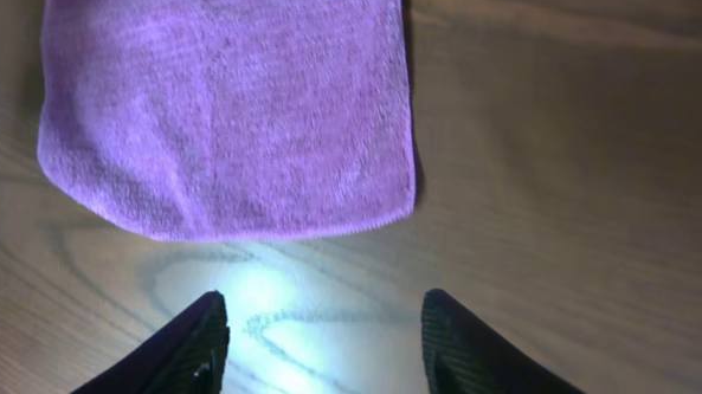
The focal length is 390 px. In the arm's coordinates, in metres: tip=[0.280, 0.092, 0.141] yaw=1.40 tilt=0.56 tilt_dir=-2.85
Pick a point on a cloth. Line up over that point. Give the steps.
Cloth: at (224, 127)
Where the gripper would land: (385, 250)
Gap right in the image ≈ -0.115 m
Gap up in the image ≈ 0.084 m
Image right, in the arm's axes = (cos(yaw), sin(yaw)) = (cos(1.40), sin(1.40)) = (0.170, 0.985)
Image up, in the arm's axes = (-sin(yaw), cos(yaw)) = (-0.985, 0.170)
Move = gap right × image right + gap up × image up = -0.115 × (0.170, 0.985) + 0.084 × (-0.985, 0.170) = (-0.102, -0.099) m
New position = tip + move = (0.280, 0.092) + (-0.102, -0.099) = (0.178, -0.007) m
Length of the move = √((-0.102)² + (-0.099)²) = 0.142 m
Already lined up (within 0.02 m)? 0.142 ≥ 0.02, so no
